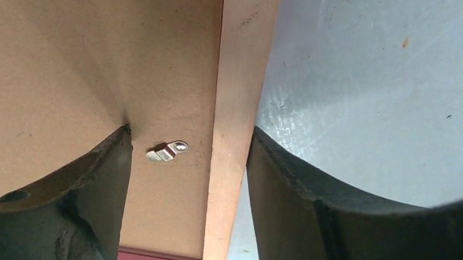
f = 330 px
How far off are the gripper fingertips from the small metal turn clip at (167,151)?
0.8 inches
